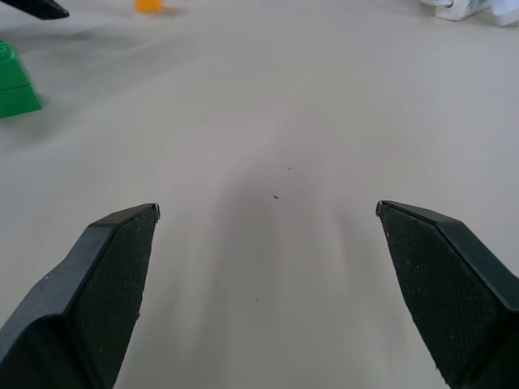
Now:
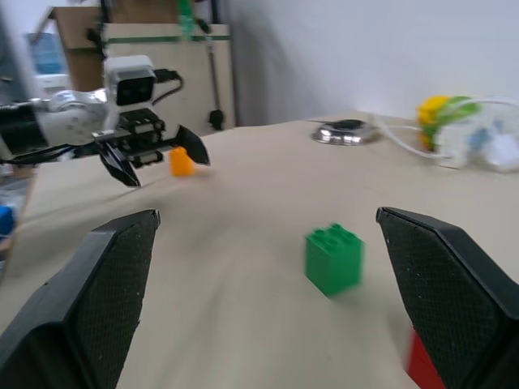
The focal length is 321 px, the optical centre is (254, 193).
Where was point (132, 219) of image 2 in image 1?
on the gripper
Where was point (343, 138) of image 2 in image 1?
out of view
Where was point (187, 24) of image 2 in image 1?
out of view
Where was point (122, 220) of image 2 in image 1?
on the gripper
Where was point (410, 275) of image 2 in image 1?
on the gripper
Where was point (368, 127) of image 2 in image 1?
out of view
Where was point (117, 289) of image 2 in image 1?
on the gripper
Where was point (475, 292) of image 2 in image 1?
on the gripper
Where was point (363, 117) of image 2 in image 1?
out of view
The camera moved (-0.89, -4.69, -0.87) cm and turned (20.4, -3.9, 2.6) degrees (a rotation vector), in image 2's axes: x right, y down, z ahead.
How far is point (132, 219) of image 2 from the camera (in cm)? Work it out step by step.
Match in image 1: it moves with the camera, so can't triangulate
Depth by eye ≈ 8.9 cm
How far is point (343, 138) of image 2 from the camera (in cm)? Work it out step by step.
Match in image 1: out of view, so can't triangulate
Depth by eye ≈ 62.4 cm
